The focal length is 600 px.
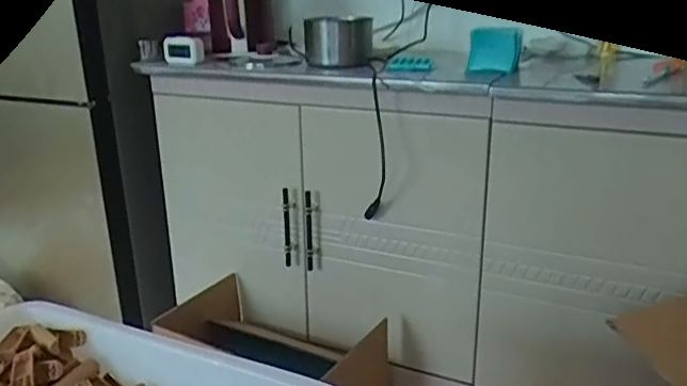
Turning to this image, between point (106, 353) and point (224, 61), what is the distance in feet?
2.930

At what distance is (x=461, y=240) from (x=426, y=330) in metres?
0.221

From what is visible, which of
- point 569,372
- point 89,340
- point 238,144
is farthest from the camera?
point 238,144

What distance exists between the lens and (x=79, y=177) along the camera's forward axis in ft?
5.918

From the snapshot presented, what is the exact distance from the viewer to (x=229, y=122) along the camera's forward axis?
4.104ft

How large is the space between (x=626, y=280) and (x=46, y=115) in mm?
1572

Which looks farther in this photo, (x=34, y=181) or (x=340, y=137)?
(x=34, y=181)

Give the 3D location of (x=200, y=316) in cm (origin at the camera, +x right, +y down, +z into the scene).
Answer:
(-33.2, 28.5, 139.4)

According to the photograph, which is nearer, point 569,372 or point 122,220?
point 569,372

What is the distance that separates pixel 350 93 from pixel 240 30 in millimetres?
363

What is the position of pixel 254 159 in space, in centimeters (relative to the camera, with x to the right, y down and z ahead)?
(-18.3, -6.9, 123.9)

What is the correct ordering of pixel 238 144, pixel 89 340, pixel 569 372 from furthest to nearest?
pixel 238 144 > pixel 569 372 > pixel 89 340

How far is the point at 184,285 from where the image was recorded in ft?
4.716

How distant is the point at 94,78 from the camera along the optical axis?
1293mm

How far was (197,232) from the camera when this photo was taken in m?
1.379

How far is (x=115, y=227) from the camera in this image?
1.392 metres

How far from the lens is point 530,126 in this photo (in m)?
0.936

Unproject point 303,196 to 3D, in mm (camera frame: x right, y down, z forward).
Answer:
(-82, 8, 1228)

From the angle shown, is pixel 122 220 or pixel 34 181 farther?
pixel 34 181

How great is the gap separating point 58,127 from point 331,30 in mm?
997

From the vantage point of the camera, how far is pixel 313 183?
1209 mm

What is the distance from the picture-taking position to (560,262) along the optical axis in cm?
100.2

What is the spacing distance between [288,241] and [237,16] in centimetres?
48.1
